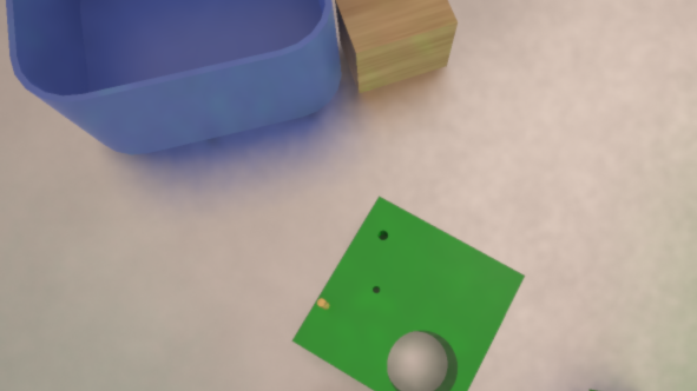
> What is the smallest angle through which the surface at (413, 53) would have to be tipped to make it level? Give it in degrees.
approximately 90°
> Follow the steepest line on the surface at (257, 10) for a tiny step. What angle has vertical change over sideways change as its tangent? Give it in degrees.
approximately 0°
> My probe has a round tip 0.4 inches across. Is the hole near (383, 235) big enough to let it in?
nope
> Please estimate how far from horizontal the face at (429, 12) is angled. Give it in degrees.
approximately 0°
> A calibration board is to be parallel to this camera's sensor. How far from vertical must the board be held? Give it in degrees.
approximately 71°
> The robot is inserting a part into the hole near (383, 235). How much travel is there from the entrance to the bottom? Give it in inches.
approximately 0.5 inches
